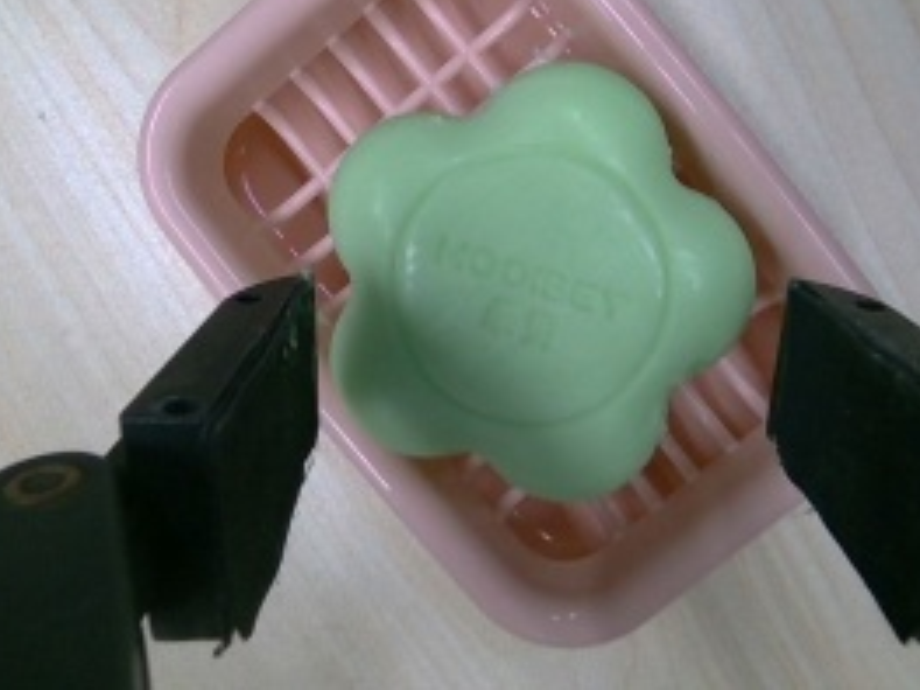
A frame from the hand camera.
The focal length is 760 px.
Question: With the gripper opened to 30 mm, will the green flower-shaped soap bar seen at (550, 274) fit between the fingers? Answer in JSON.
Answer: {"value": false}

